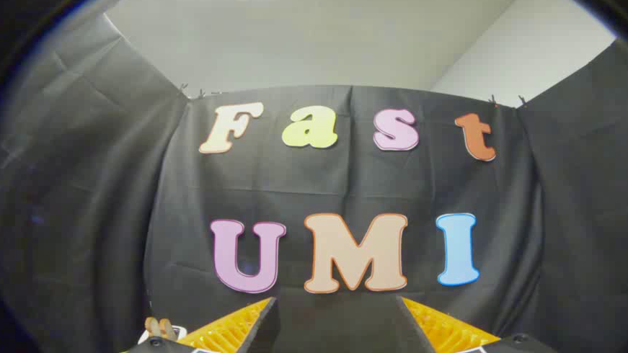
- Farther one, the spot at [516, 248] or the spot at [404, 39]?
- The spot at [404, 39] is more distant.
- From where the camera sits, does the spot at [392, 40] lie nearer than the spot at [204, 96]? (yes/no)
- no
- How far from the camera would you say the spot at [165, 185] is?
- About 0.955 m.
- How far is the spot at [158, 289] located from the spot at [204, 96]?
- Looks like 1.148 m.
- The spot at [516, 248] from the spot at [404, 39], distance?
- approx 2.129 m
- I'd like to know the distance between the spot at [392, 40] and the spot at [225, 233].
- approx 2.223 m
- If I'm looking through this camera, how far away is the spot at [158, 289]?
- About 0.735 m from the camera.
- The spot at [225, 233] is how far from the camera?
- Its depth is about 0.810 m.
